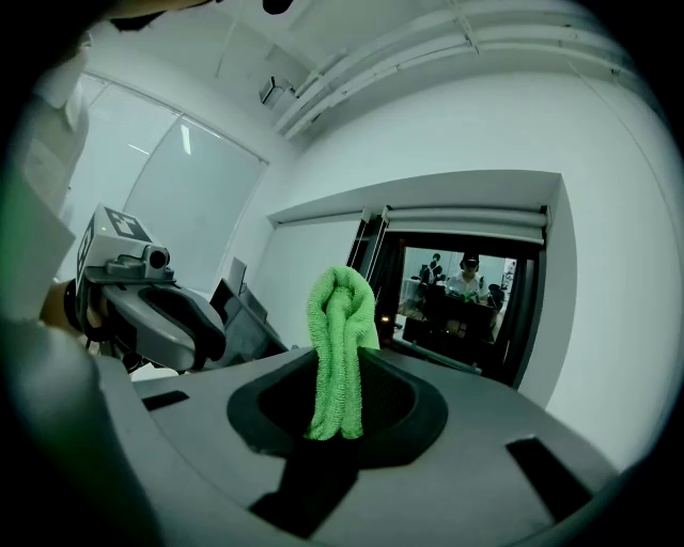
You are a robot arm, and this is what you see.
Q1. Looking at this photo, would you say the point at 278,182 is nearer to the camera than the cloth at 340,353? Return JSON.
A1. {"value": false}

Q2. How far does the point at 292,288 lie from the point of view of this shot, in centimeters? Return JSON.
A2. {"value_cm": 113.3}

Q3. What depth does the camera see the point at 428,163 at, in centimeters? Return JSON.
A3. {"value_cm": 51.7}

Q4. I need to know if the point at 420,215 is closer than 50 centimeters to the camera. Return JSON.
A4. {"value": false}

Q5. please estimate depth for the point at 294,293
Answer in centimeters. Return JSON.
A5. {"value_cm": 110.1}

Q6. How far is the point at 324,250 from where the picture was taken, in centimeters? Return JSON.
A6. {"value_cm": 103.4}

